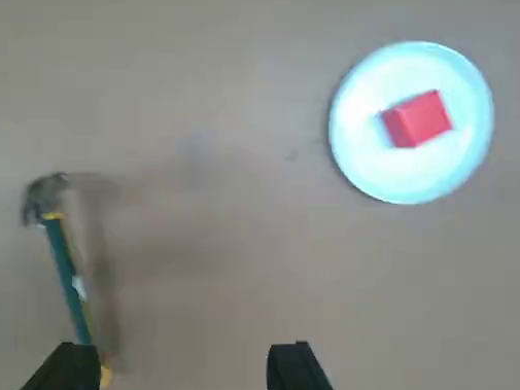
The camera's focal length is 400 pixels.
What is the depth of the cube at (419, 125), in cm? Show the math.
Actual size ≈ 5.1 cm
Opposite edges: (408, 100), (427, 142)
Size in pixels = √((427 − 408)² + (142 − 100)²) = 46 px
Depth = focal length × actual size ÷ size in pixels = 400 × 5.1 ÷ 46 = 44.3 cm
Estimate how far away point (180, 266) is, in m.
0.52
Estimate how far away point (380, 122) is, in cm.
47.7
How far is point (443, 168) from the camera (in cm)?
48.1
